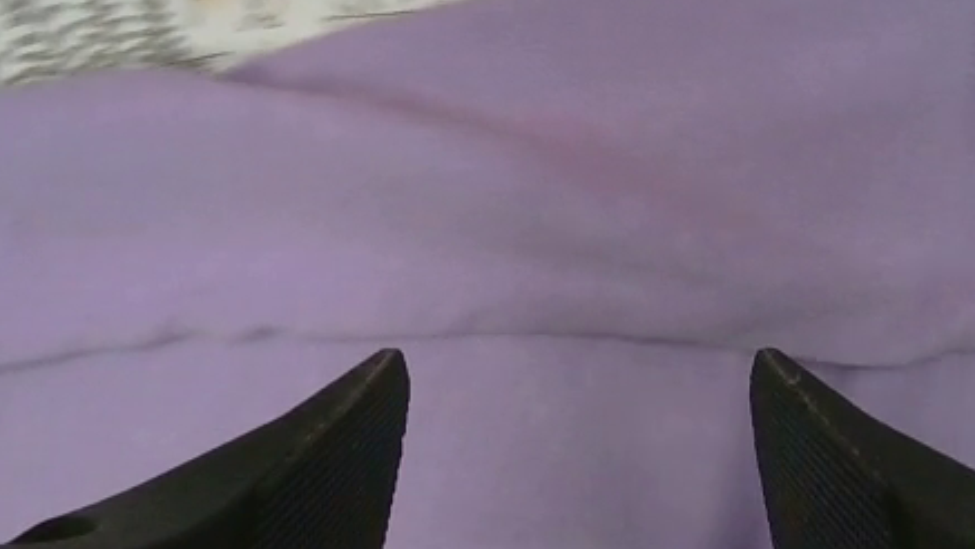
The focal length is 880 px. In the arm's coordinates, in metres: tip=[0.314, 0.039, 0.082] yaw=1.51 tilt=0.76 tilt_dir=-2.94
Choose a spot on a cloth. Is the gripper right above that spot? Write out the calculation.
Cloth: at (592, 188)
Spot straight below the gripper: (649, 294)
Error right in the picture: about -0.015 m
Error up in the picture: about 0.025 m
Picture right, in the arm's axes = (cos(yaw), sin(yaw)) = (cos(1.51), sin(1.51)) = (0.061, 0.998)
Picture up, in the arm's axes = (-sin(yaw), cos(yaw)) = (-0.998, 0.061)
Move = error right * picture right + error up * picture up = -0.015 * (0.061, 0.998) + 0.025 * (-0.998, 0.061) = (-0.026, -0.013) m
New position = tip + move = (0.314, 0.039) + (-0.026, -0.013) = (0.288, 0.026) m
Length of the move = sqrt((-0.026)^2 + (-0.013)^2) = 0.029 m
Lined up (within 0.02 m)? 0.029 >= 0.02, so no
